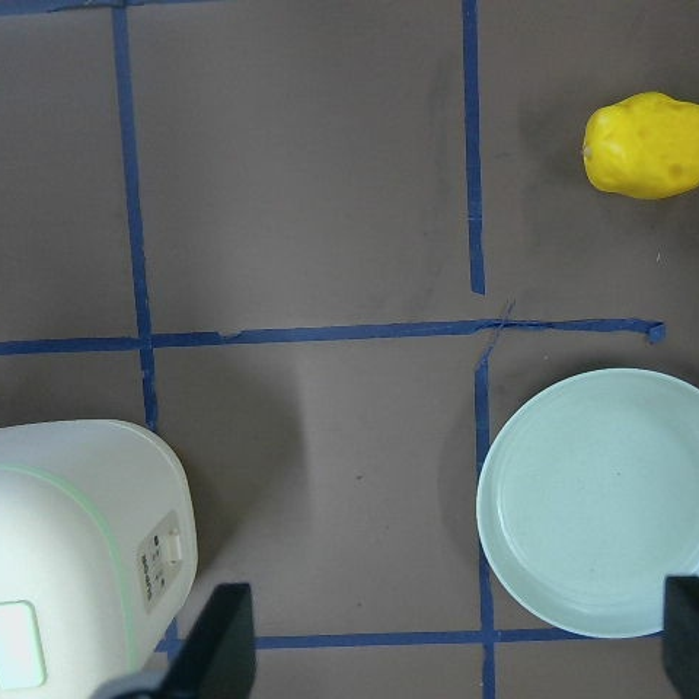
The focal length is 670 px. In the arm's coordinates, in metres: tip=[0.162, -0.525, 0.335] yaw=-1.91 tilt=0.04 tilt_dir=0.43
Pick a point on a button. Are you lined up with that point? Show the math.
Button: at (13, 640)
Where the gripper would land: (435, 399)
Offset right in the image ≈ -0.209 m
Offset up in the image ≈ -0.090 m
Image right, in the arm's axes = (cos(yaw), sin(yaw)) = (cos(-1.91), sin(-1.91)) = (-0.333, -0.943)
Image up, in the arm's axes = (-sin(yaw), cos(yaw)) = (0.943, -0.333)
Move = offset right × image right + offset up × image up = -0.209 × (-0.333, -0.943) + (-0.090) × (0.943, -0.333) = (-0.015, 0.227) m
Target = tip + move = (0.162, -0.525) + (-0.015, 0.227) = (0.147, -0.298) m
Length of the move = √((-0.015)² + 0.227²) = 0.227 m
Lined up (within 0.02 m)? 0.227 ≥ 0.02, so no
